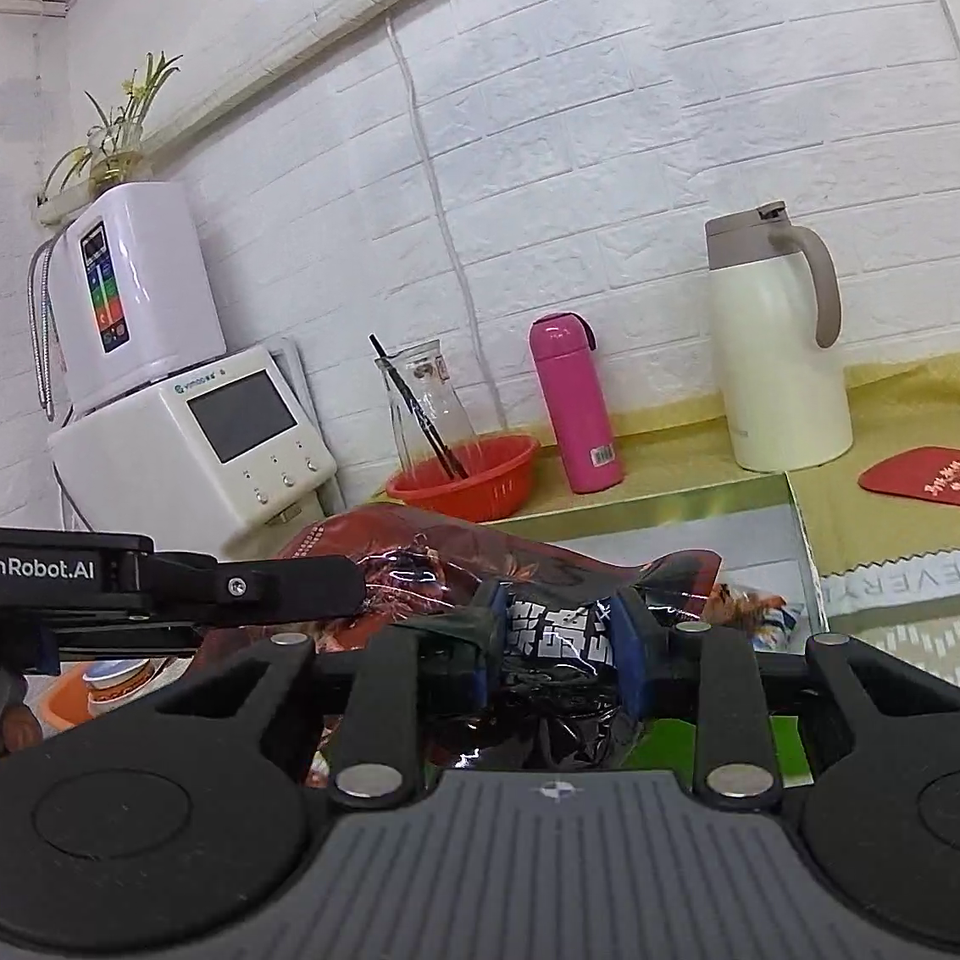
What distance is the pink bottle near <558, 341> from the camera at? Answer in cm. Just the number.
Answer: 68.2
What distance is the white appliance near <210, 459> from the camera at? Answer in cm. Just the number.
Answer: 70.8
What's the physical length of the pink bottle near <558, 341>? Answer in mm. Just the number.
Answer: 201
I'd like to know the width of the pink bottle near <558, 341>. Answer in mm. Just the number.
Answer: 61
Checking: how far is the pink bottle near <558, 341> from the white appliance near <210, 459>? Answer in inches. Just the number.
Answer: 18.0
